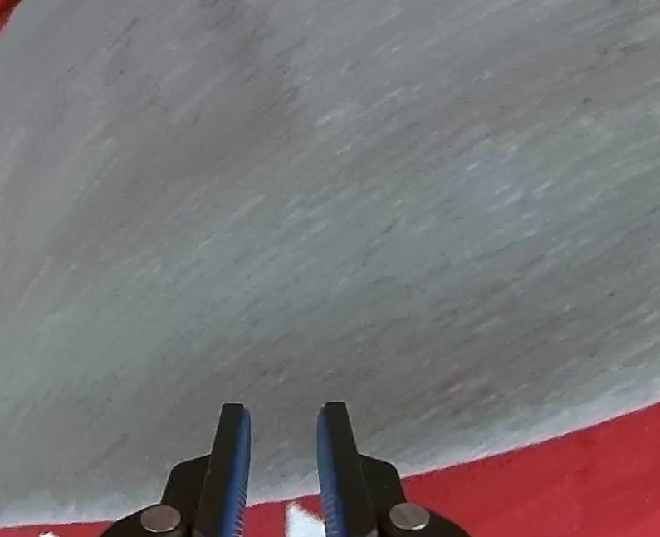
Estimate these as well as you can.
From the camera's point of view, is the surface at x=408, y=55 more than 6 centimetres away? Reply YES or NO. YES
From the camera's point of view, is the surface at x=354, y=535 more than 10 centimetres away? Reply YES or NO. NO
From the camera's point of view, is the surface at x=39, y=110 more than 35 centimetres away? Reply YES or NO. NO
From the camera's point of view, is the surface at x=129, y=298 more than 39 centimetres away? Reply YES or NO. NO
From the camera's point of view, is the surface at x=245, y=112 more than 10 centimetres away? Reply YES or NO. YES
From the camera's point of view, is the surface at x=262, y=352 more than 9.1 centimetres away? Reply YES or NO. YES
